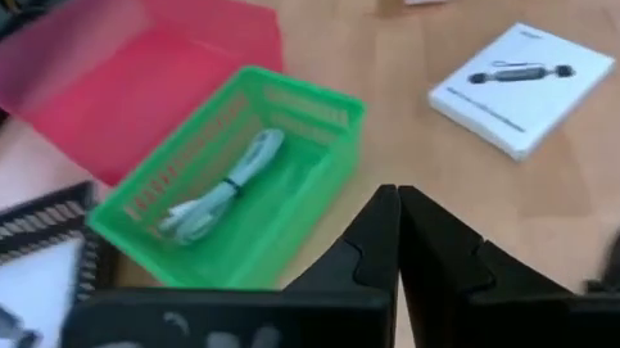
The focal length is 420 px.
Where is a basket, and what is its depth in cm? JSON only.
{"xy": [313, 127], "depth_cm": 31.3}
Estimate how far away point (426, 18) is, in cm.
41.4
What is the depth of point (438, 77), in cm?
35.7
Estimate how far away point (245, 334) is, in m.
0.036
